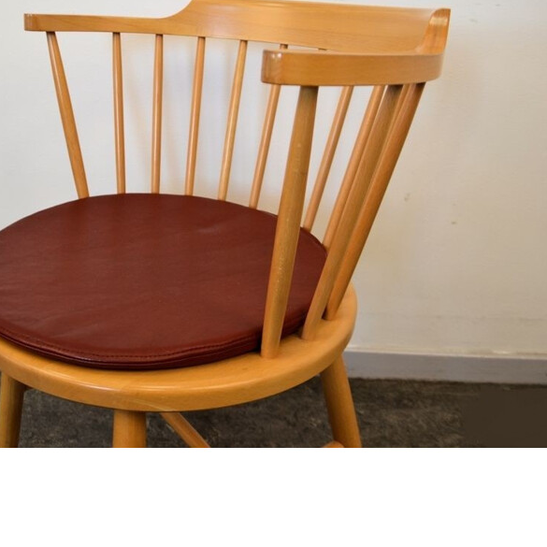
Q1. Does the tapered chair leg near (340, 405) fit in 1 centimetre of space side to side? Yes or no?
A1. no

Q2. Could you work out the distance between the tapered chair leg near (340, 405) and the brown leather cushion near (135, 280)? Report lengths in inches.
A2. Around 11.5 inches.

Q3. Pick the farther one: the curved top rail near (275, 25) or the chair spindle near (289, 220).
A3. The curved top rail is further away.

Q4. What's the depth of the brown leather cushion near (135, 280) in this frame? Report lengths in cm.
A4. 94.3 centimetres.

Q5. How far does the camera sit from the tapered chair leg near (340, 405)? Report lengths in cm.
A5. Somewhere near 103.5 centimetres.

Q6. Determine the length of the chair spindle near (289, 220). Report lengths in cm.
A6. It measures roughly 23.7 centimetres.

